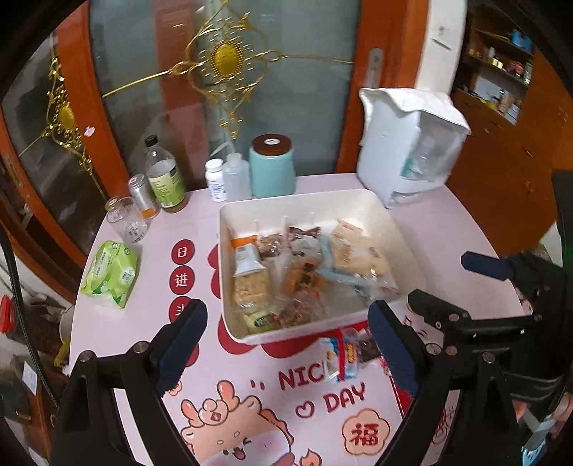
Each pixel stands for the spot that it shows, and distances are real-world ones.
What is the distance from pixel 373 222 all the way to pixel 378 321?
0.379m

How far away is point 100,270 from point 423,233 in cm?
74.3

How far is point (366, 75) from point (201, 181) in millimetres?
524

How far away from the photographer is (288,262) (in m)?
0.385

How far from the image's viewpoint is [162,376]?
0.062 meters

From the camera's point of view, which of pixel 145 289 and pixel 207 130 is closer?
pixel 145 289

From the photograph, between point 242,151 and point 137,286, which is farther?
point 242,151

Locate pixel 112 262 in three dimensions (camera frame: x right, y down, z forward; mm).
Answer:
(-353, 39, 349)

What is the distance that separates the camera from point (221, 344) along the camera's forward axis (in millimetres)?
323

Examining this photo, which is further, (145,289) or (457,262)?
(457,262)

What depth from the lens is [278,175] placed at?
46.9 centimetres

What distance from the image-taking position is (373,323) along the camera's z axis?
0.335 ft

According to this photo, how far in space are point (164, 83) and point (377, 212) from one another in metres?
0.540

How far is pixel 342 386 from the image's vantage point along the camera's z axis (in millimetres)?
285

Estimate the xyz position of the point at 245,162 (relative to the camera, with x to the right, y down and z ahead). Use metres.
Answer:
(-0.085, -0.173, 0.446)

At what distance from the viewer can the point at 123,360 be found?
0.060m

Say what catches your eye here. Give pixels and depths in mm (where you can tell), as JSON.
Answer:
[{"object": "teal jar", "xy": [272, 167], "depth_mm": 450}, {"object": "glass", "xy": [125, 219]}, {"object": "white square tray", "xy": [390, 229], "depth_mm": 384}, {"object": "green tissue pack", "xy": [111, 274], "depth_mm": 341}, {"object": "white appliance", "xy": [408, 147], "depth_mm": 368}]

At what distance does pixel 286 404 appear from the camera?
0.879 ft
